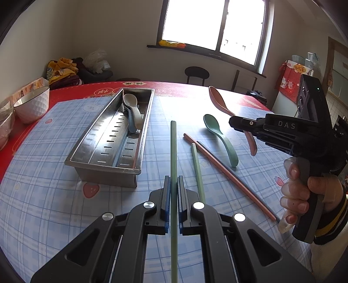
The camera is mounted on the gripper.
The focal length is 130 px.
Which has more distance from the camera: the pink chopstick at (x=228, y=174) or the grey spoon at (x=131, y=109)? the grey spoon
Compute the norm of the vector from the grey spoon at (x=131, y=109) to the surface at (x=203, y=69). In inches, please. 44.9 inches
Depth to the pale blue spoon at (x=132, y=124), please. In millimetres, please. 241 millimetres
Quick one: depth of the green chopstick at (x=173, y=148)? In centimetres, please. 13.4 centimetres
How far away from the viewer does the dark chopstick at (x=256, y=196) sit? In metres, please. 0.163 metres
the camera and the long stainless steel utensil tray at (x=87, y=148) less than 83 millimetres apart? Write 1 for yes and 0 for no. 0
